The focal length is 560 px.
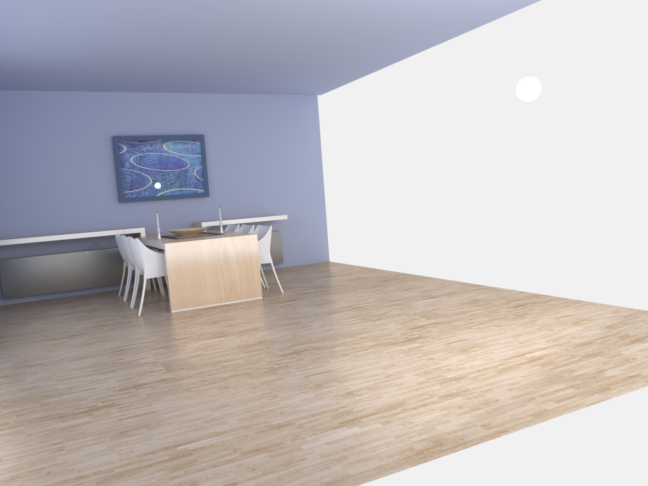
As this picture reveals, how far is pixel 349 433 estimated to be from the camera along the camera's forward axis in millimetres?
2559

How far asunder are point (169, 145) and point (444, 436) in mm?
6501

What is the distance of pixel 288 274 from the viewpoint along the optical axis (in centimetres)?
806

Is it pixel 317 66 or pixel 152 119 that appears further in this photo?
pixel 152 119

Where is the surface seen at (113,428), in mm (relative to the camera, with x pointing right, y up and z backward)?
(-1061, -934, -2831)

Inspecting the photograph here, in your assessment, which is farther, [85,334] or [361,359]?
[85,334]

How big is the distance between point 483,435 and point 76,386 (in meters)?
2.53

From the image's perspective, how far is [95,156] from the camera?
298 inches

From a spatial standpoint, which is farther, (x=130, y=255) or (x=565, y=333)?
(x=130, y=255)

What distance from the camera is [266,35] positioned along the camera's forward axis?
5541 millimetres

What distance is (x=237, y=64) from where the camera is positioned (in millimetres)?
6630

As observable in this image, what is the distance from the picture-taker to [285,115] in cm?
878

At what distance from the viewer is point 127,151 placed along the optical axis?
7681 millimetres

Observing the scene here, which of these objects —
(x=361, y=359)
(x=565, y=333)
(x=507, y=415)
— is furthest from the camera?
(x=565, y=333)

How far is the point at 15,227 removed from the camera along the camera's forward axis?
717cm

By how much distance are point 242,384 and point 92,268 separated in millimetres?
4952

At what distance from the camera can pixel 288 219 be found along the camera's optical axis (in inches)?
350

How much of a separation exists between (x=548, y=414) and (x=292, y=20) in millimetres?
4011

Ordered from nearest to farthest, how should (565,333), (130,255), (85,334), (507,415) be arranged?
1. (507,415)
2. (565,333)
3. (85,334)
4. (130,255)

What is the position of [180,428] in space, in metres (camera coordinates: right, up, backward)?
(-0.71, -0.91, -2.77)

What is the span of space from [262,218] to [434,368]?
5.18 m

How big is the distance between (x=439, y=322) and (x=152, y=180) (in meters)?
4.94

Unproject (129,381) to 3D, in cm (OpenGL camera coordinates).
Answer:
(-124, -88, -359)
